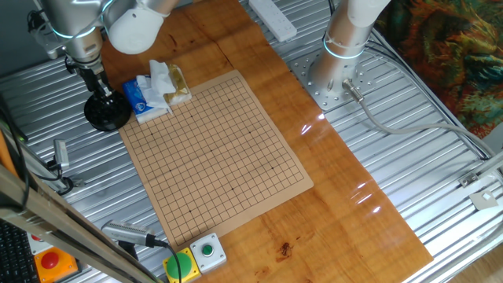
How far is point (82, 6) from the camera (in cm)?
76.4
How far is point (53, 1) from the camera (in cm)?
74.2
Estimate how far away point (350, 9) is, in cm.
92.0
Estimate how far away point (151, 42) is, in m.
0.794
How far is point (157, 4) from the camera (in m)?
0.722
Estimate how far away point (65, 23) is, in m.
0.790
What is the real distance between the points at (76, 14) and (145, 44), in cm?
15.7
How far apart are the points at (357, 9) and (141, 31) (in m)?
0.529
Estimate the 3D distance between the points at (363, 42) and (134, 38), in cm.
63.4
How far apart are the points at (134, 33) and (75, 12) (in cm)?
14.3
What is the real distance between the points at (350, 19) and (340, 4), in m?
0.051
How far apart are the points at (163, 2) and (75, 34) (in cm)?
24.9
